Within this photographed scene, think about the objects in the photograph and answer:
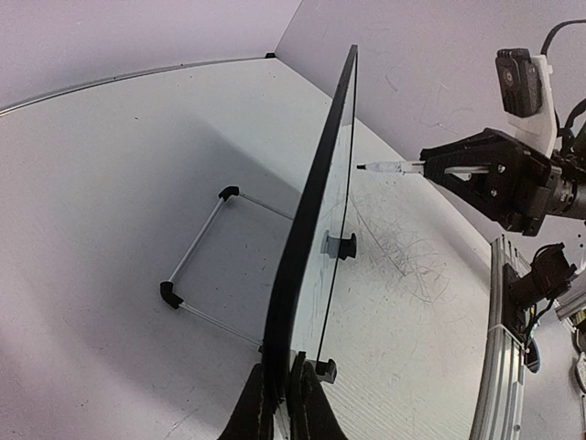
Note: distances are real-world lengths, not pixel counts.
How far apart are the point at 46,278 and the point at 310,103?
1.920 feet

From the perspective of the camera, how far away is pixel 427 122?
64.4cm

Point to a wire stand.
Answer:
(191, 247)

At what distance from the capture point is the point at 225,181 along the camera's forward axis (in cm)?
37.9

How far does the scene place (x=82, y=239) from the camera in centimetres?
24.5

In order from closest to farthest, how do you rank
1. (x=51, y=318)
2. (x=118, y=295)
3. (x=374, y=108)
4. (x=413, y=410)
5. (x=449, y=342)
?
(x=51, y=318) < (x=118, y=295) < (x=413, y=410) < (x=449, y=342) < (x=374, y=108)

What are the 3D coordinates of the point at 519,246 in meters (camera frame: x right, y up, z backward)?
(0.577, -0.078, -0.616)

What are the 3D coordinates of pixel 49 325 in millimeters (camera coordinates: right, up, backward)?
(-186, -88, -187)

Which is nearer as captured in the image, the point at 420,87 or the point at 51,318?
the point at 51,318

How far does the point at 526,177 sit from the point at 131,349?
341mm

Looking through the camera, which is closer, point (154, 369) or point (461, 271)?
point (154, 369)

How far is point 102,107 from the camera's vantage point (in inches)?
14.32

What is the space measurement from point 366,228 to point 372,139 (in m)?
0.295

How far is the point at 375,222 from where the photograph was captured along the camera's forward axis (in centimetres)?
46.5

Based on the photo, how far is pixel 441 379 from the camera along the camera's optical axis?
12.73 inches

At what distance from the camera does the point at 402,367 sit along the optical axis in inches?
12.34

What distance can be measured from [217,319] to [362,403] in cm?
16.6

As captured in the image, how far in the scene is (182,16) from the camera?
46.3 centimetres
